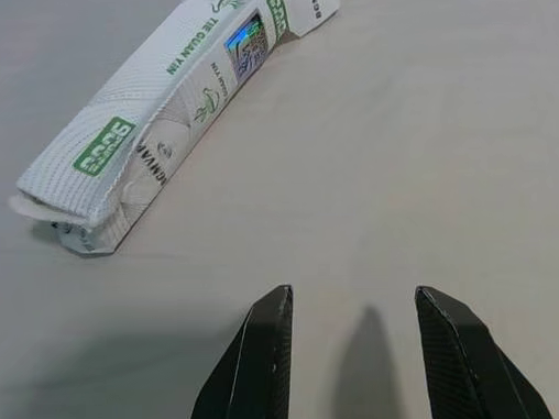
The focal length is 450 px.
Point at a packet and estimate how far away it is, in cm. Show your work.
Position in the image: (176, 114)
Edges: (129, 56), (207, 128)
Size in pixels = sqrt((207 - 129)^2 + (128 - 56)^2) = 106 px
True size ≈ 4.1 cm
Depth = focal length * true size / size in pixels = 450 * 4.1 / 106 = 17.4 cm
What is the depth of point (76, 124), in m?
0.160
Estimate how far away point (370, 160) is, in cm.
17.8
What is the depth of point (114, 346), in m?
0.146
